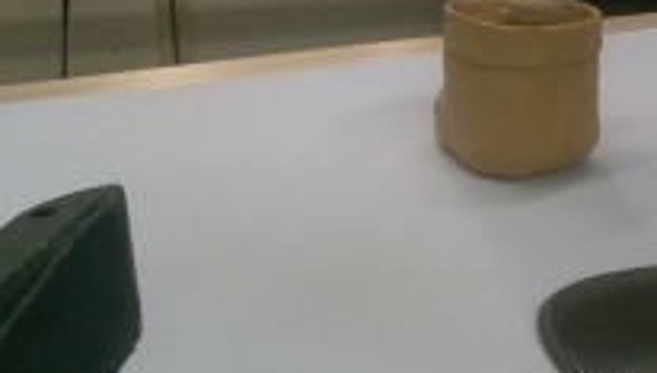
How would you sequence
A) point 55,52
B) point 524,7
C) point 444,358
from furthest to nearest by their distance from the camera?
point 55,52, point 524,7, point 444,358

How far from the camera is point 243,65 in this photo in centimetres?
55.0

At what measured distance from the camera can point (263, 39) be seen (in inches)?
64.03

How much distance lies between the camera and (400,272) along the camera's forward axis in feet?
0.886

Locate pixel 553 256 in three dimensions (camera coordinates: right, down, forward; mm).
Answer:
(93, 29, 278)

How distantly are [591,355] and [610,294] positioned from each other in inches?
1.44

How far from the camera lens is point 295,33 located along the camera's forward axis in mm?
1649

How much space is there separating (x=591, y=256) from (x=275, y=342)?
0.441 ft

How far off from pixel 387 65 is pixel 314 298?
26.2cm

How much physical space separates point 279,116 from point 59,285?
12.98 inches

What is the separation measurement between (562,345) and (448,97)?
150 millimetres

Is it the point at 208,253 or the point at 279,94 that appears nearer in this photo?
the point at 208,253

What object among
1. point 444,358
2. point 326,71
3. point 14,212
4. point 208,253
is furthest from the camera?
point 326,71

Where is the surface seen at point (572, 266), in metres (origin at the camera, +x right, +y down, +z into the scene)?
(0.098, 0.032, 0.272)

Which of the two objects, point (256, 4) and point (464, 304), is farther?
point (256, 4)

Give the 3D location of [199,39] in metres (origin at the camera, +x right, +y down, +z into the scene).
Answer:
(-0.284, -0.329, 1.572)

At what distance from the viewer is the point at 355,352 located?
231 millimetres

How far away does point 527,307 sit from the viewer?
0.819ft

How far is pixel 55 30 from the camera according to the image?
56.52 inches

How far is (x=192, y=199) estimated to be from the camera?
320 mm

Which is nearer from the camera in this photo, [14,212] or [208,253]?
[208,253]

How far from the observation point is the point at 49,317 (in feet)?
0.239

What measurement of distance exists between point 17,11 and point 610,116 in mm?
1286
